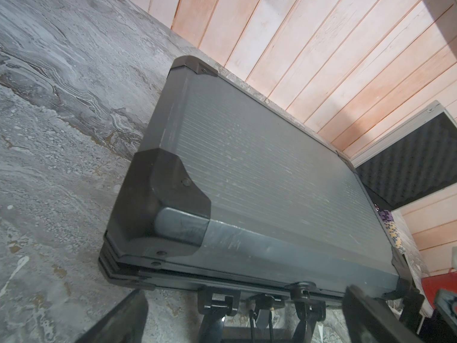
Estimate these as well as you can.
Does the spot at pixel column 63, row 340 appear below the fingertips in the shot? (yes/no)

Yes.

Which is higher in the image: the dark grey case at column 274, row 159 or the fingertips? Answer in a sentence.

The dark grey case at column 274, row 159 is higher in the image.

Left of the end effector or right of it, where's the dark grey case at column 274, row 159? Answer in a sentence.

In this image, the dark grey case at column 274, row 159 sits on the gripper's right.

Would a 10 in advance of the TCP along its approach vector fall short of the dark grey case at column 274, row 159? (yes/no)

no

